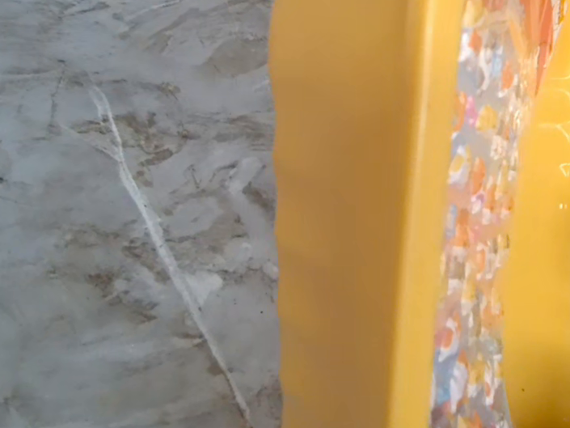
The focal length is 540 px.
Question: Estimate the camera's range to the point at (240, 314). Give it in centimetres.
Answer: Roughly 29 cm from the viewpoint.

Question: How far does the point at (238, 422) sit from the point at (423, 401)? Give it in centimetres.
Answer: Roughly 21 cm.

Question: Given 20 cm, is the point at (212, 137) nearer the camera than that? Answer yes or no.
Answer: No.

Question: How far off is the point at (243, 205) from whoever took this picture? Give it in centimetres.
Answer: Roughly 33 cm.

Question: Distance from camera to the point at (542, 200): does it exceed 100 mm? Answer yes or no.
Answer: Yes.

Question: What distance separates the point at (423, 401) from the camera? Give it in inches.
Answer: About 3 in from the camera.

